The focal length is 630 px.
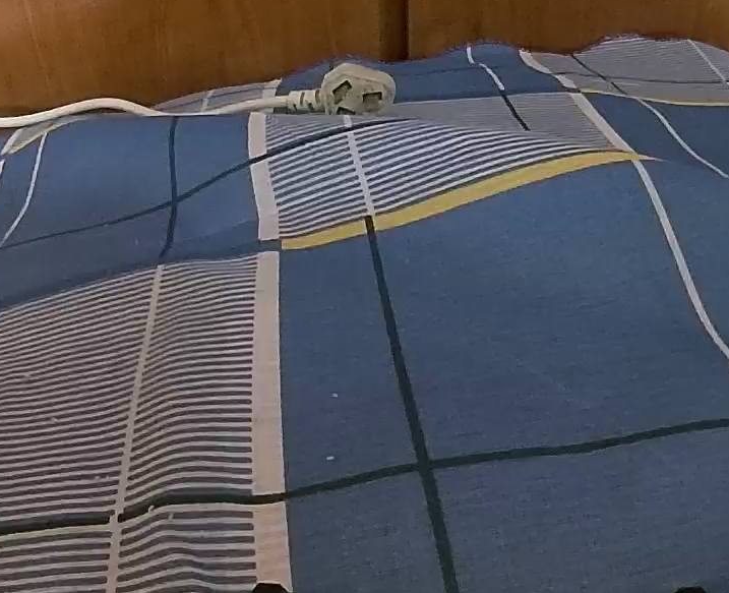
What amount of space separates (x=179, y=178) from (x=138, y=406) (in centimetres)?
12.9

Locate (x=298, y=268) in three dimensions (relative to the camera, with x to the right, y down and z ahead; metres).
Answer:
(-0.023, -0.010, 0.214)

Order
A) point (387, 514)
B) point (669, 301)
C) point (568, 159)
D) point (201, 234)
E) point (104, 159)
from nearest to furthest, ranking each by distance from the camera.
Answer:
point (387, 514)
point (669, 301)
point (568, 159)
point (201, 234)
point (104, 159)

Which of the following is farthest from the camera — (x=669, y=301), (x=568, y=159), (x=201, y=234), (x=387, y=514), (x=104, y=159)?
(x=104, y=159)

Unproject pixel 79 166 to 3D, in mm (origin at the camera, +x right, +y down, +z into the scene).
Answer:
(-149, -73, 299)

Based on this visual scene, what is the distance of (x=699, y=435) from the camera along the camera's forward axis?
0.459 ft

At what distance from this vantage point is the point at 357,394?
163 mm

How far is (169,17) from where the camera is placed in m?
0.389

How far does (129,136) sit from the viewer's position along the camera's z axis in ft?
0.965

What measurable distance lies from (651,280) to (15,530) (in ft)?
0.657

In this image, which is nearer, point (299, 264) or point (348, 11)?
point (299, 264)

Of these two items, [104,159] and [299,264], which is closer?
[299,264]

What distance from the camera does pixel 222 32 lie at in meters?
0.401

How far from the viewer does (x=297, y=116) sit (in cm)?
26.8

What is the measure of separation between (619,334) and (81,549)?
0.158m

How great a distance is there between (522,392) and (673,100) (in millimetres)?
281

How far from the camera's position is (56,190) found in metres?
0.294

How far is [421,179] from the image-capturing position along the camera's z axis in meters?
0.228

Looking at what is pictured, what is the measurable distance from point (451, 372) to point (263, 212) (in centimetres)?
11.4

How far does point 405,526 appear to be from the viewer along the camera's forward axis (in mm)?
128

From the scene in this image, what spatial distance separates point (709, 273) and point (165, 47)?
373 millimetres

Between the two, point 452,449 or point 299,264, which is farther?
point 299,264

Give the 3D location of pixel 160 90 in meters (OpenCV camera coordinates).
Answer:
(-0.148, -0.151, 0.416)
